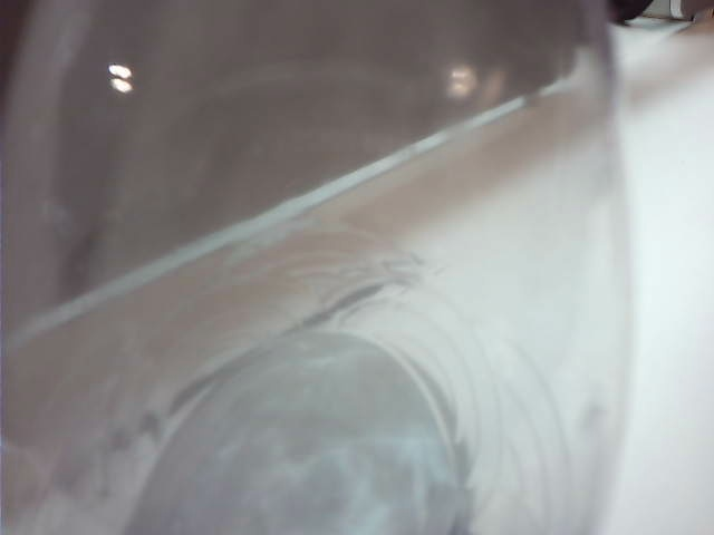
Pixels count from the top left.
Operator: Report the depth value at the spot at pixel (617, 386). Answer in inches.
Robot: 10.6 inches.
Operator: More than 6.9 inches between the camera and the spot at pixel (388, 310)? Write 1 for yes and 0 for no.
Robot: 1
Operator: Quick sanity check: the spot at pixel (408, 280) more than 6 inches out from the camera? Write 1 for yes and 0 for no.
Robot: 1
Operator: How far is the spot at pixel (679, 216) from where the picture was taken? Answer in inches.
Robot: 15.1 inches.
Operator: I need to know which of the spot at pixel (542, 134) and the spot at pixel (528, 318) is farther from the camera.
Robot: The spot at pixel (542, 134).
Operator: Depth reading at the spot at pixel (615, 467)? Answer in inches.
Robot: 9.2 inches.
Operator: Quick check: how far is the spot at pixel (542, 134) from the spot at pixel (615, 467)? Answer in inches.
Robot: 15.2 inches.
